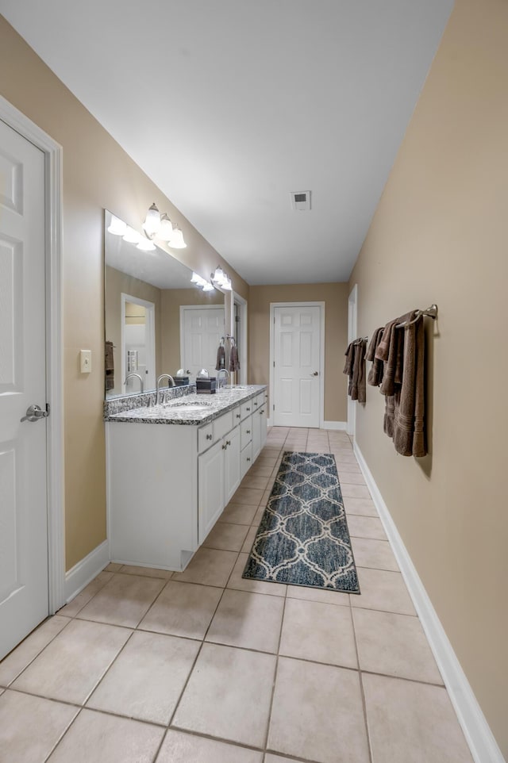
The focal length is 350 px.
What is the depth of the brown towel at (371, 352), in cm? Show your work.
Edge pixels: (376, 328), (376, 386)
Physical size: about 35.4 cm
Size in the image = 386 - 328 = 58 px
Depth = focal length * physical size / size in the image = 350 * 35.4 / 58 = 213.6 cm
